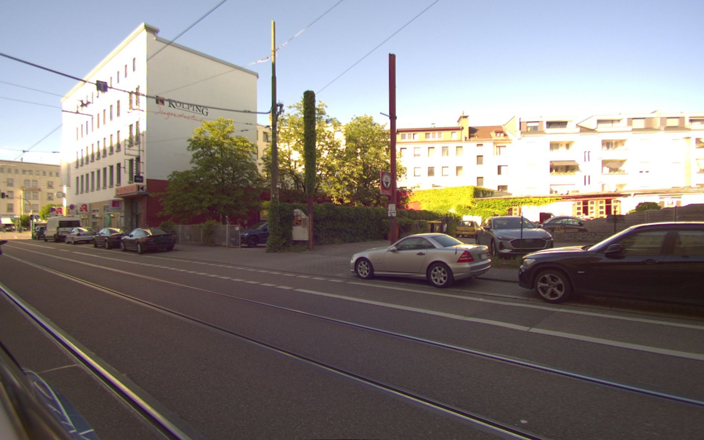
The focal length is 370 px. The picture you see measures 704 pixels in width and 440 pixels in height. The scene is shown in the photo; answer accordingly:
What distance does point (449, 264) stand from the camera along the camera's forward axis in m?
8.78

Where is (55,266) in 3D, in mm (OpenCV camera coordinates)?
(-11575, 1822, 14568)

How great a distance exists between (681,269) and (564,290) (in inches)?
68.5

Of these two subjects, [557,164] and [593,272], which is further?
[557,164]

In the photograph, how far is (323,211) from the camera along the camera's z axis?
20.7 m

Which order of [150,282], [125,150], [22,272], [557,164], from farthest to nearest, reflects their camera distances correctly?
[557,164] → [125,150] → [22,272] → [150,282]

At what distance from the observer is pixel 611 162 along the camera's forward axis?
170ft

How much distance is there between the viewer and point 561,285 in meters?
7.28

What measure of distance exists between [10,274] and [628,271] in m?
16.7

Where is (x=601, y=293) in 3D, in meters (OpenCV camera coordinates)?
(4.65, 1.33, 6.68)

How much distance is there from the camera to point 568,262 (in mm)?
7042

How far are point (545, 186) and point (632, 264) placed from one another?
173ft

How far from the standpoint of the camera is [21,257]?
19264mm

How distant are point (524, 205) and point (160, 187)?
109 feet

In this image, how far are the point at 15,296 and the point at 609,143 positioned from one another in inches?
2577

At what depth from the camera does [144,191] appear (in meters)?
30.7

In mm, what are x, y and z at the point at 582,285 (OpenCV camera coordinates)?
(4376, 1206, 6774)

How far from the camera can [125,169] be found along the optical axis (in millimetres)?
34059

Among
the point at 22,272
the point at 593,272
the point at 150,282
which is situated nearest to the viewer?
the point at 593,272

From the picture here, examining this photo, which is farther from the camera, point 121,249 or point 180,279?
point 121,249

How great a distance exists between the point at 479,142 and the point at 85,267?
52959 millimetres

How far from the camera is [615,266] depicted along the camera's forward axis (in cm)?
655

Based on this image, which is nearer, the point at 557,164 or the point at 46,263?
the point at 46,263
